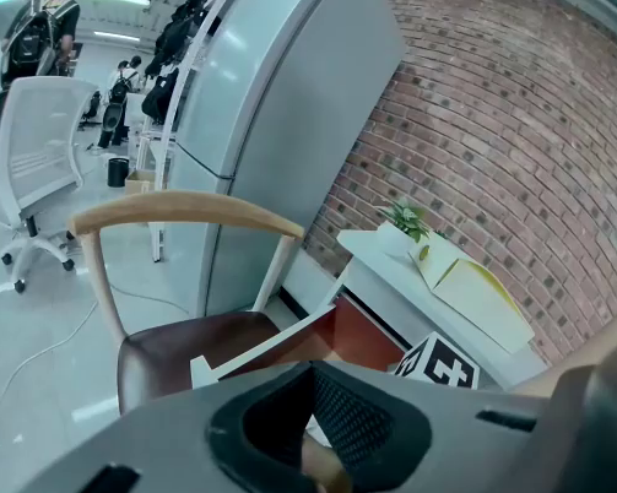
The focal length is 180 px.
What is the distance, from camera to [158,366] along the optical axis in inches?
9.77

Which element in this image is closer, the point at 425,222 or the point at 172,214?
the point at 172,214

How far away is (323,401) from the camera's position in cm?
8.1

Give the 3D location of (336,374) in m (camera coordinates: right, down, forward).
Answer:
(0.015, 0.066, 0.081)

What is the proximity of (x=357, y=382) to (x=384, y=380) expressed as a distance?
14 millimetres

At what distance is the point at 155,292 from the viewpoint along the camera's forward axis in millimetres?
774

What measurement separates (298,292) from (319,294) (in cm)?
14.6

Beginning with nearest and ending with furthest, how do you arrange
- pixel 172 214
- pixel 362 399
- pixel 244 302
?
pixel 362 399 → pixel 172 214 → pixel 244 302

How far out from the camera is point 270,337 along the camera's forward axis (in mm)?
423

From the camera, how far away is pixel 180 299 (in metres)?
0.775

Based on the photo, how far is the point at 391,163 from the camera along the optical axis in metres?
0.762

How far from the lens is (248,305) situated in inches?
38.34

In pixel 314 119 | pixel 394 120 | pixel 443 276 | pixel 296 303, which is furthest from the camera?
pixel 296 303

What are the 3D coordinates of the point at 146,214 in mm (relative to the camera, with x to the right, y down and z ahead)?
(-237, -54, 222)

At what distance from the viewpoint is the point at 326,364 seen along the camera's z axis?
0.092m

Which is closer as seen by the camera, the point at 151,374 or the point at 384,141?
the point at 151,374

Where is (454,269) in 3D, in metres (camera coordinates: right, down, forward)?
(0.190, 0.025, 0.202)

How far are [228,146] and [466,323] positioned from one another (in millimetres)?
599

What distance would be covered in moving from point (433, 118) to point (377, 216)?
0.506m

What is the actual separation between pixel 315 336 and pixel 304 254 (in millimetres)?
686

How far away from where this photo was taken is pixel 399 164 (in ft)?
2.440

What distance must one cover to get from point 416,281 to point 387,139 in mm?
779

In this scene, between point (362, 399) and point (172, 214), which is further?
point (172, 214)
